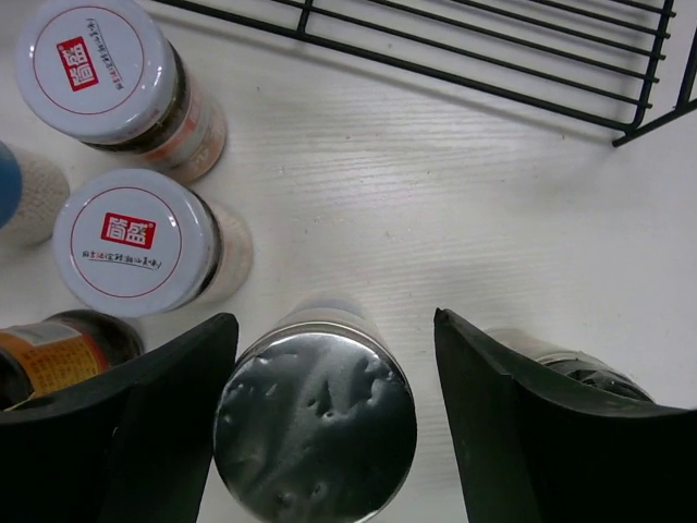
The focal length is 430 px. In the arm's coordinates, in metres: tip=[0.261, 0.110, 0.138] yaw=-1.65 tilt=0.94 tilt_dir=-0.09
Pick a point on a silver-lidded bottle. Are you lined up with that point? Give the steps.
Silver-lidded bottle: at (316, 429)
Spot straight below the gripper: (335, 320)
Error right in the picture ≈ -0.004 m
Error up in the picture ≈ -0.024 m
Picture right, in the arm's axes = (cos(yaw), sin(yaw)) = (cos(-1.65), sin(-1.65)) = (-0.079, -0.997)
Picture up, in the arm's axes = (-sin(yaw), cos(yaw)) = (0.997, -0.079)
Move = error right * picture right + error up * picture up = -0.004 * (-0.079, -0.997) + (-0.024) * (0.997, -0.079) = (-0.024, 0.006) m
Goal = tip + move = (0.261, 0.110) + (-0.024, 0.006) = (0.237, 0.116) m
Distance to move = sqrt((-0.024)^2 + 0.006^2) = 0.025 m
Lined up (within 0.02 m)? 0.025 >= 0.02, so no
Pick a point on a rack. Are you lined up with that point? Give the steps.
Rack: at (591, 53)
Spot straight below the gripper: (335, 320)
Error right in the picture ≈ 0.165 m
Error up in the picture ≈ 0.164 m
Picture right, in the arm's axes = (cos(yaw), sin(yaw)) = (cos(-1.65), sin(-1.65)) = (-0.079, -0.997)
Picture up, in the arm's axes = (-sin(yaw), cos(yaw)) = (0.997, -0.079)
Move = error right * picture right + error up * picture up = 0.165 * (-0.079, -0.997) + 0.164 * (0.997, -0.079) = (0.150, -0.177) m
Goal = tip + move = (0.261, 0.110) + (0.150, -0.177) = (0.411, -0.067) m
Distance to move = sqrt(0.150^2 + (-0.177)^2) = 0.232 m
Lined up (within 0.02 m)? 0.232 >= 0.02, so no
